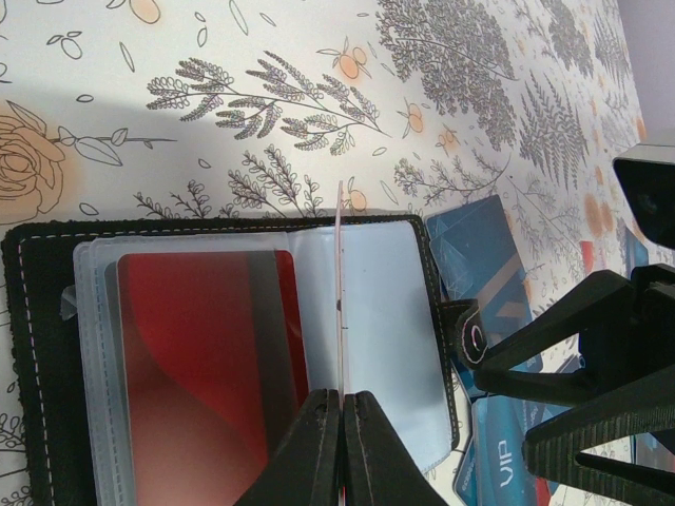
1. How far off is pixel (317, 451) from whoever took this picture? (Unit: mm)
68mm.
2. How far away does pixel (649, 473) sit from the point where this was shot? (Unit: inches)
6.1in.
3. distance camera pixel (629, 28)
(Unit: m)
0.682m.
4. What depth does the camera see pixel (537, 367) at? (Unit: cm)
27.4cm.
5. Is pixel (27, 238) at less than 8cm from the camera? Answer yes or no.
No.
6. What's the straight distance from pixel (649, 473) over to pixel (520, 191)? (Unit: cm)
18.5cm.
